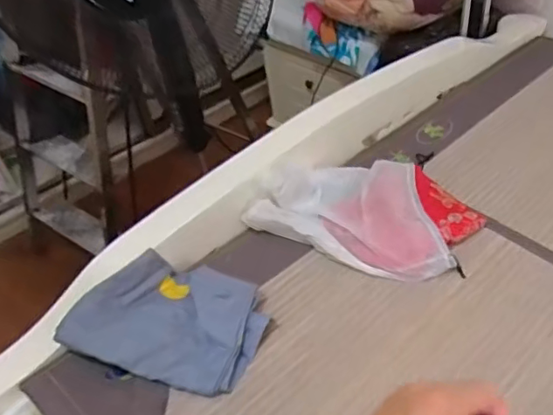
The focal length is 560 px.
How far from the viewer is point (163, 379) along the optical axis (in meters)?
0.827

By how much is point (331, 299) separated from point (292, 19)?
126.6 cm

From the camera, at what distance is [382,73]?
1.226 m

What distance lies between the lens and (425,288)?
0.889 m

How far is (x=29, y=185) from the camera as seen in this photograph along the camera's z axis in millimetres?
1836

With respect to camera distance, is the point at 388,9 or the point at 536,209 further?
the point at 388,9

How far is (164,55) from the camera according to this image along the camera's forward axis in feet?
3.607

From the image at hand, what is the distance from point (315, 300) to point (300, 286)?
3.8cm

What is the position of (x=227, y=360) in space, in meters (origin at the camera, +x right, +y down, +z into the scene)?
(-0.067, 0.224, 0.825)

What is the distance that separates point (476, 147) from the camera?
3.794ft

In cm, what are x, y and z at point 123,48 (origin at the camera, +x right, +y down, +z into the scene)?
(-41.4, -44.3, 173.2)

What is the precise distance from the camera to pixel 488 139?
3.839 feet

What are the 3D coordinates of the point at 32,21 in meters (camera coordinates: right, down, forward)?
(-0.591, -0.459, 1.584)

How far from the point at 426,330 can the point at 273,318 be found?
9.48 inches

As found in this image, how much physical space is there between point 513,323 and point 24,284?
154.9 cm

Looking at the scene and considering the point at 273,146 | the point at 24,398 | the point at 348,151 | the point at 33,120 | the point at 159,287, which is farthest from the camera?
the point at 33,120

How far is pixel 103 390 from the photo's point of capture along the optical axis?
82.7 cm

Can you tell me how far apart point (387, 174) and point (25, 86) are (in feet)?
3.648

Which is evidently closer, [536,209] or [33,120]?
[536,209]

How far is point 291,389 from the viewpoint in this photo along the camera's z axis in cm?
79.9

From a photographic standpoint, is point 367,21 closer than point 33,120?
Yes

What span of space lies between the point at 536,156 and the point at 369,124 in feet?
1.174

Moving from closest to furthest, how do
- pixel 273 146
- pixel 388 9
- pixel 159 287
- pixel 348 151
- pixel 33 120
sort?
pixel 159 287, pixel 273 146, pixel 348 151, pixel 388 9, pixel 33 120
